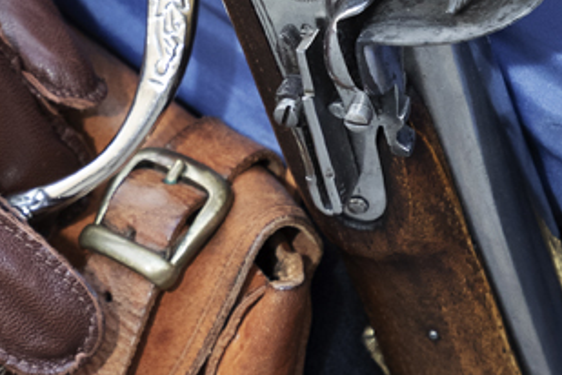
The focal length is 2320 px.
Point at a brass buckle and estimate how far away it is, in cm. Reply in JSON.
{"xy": [182, 241], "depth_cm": 62.4}
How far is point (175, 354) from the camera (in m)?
0.623
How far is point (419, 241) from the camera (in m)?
0.625
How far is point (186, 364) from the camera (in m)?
0.619
